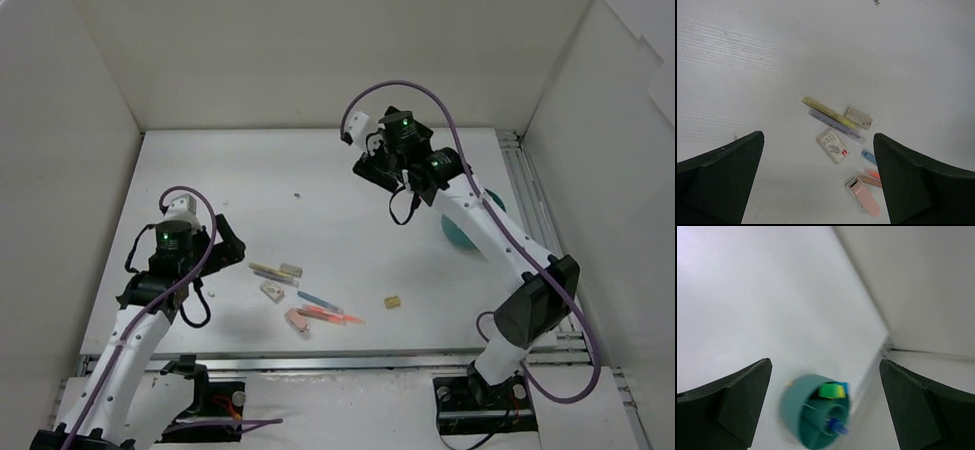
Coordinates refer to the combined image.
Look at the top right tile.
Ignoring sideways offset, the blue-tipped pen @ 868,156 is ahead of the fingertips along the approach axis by 7.3 centimetres.
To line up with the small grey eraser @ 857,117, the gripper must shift right.
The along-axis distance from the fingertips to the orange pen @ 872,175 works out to 4.8 centimetres.
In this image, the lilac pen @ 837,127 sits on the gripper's right.
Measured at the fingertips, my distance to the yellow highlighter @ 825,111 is 15.7 centimetres.
